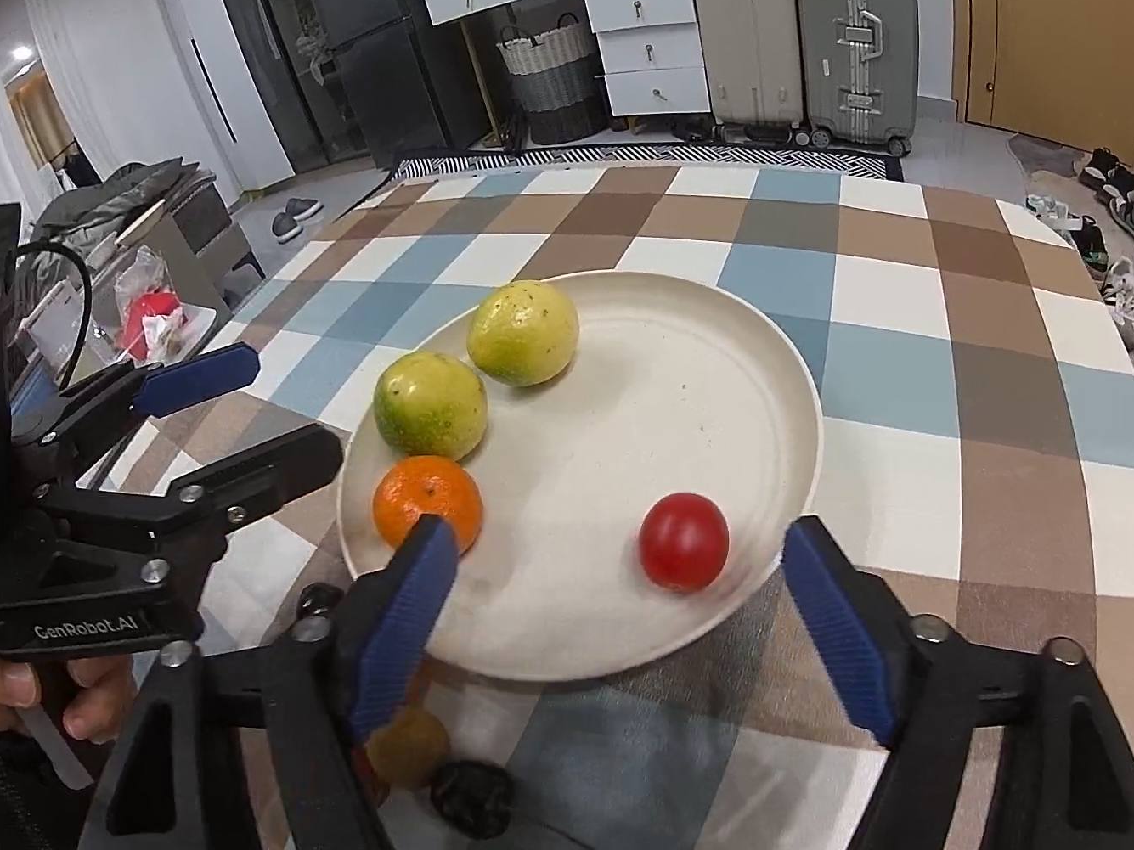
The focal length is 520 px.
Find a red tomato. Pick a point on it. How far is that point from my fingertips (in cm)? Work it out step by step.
Where the fingertips would meet: at (626, 536), depth ≈ 12.9 cm
Red tomato: at (682, 537), depth ≈ 15.6 cm
Forward = object depth - fingertip depth = 15.6 - 12.9 = 2.7 cm
Right of the fingertips ≈ 1.7 cm
Down from the fingertips ≈ 0.8 cm
Distance = √(forward² + right² + down²) = √(2.7² + 1.7² + 0.8²) = 3.3 cm
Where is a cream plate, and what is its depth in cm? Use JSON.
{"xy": [682, 388], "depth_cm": 23.0}
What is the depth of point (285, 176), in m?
2.364
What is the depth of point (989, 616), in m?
0.136
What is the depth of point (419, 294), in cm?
33.9
